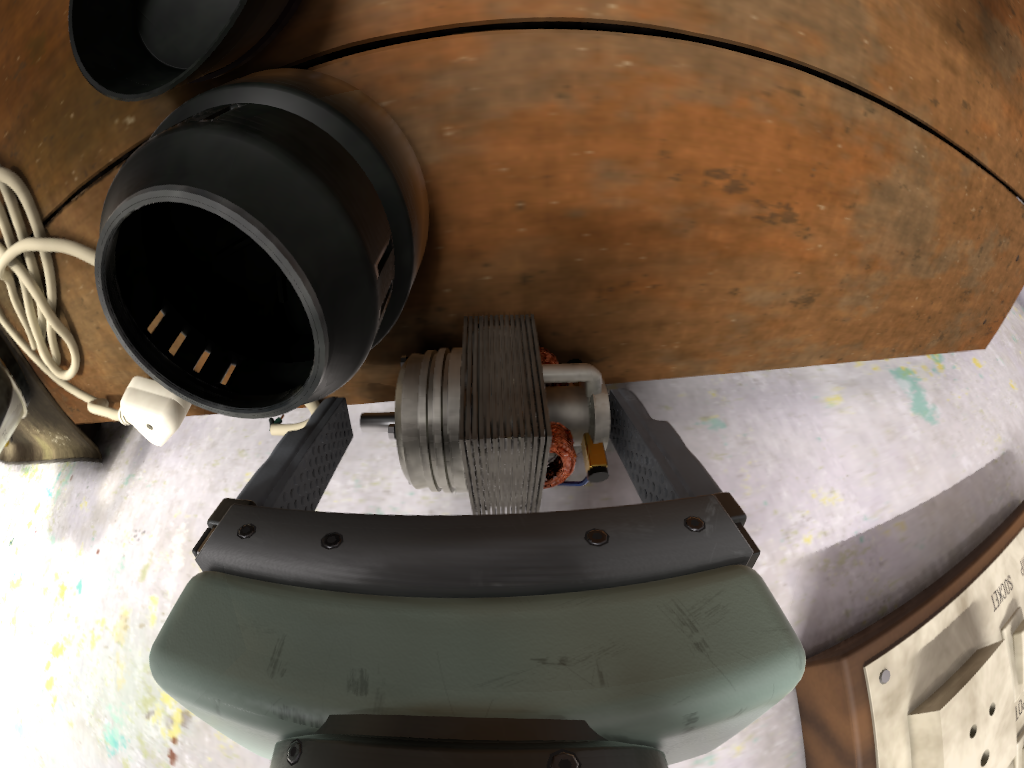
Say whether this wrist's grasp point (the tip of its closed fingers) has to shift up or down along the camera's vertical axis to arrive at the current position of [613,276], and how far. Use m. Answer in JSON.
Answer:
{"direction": "up", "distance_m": 0.053}

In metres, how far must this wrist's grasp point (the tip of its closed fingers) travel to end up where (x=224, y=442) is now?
0.212

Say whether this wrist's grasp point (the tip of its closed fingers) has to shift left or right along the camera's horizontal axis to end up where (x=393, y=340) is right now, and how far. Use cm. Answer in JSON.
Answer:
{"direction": "left", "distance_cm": 3.5}

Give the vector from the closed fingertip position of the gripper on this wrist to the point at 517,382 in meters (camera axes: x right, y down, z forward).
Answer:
(0.016, -0.013, -0.035)

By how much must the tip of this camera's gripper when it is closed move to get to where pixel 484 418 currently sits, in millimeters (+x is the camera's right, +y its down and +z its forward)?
(6, -2, -43)

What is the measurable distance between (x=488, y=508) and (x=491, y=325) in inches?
2.81

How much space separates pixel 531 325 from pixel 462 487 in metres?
0.066

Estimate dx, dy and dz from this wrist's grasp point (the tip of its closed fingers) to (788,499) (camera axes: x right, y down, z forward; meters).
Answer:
(0.175, 0.054, 0.019)

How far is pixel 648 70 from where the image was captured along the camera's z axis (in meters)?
0.084

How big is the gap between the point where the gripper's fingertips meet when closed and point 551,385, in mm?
34

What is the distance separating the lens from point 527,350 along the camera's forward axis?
0.138m

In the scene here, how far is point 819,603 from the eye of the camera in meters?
0.138

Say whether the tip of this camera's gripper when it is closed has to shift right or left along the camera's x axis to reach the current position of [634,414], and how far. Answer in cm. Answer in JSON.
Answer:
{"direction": "right", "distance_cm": 6.0}

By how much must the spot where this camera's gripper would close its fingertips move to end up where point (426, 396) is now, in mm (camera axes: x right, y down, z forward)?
(-14, -9, -35)

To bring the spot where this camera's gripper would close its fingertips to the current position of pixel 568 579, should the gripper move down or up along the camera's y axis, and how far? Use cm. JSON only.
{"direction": "down", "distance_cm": 2.0}

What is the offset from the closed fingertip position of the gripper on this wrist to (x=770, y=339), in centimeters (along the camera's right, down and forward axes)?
(14.6, -3.5, 0.6)

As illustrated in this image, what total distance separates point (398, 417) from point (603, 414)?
72mm

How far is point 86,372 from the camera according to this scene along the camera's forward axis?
0.151 m

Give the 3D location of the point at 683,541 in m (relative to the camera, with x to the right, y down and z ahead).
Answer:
(0.032, 0.030, 0.065)

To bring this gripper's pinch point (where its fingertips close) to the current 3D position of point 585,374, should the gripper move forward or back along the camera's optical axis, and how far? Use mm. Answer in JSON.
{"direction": "back", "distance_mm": 29}
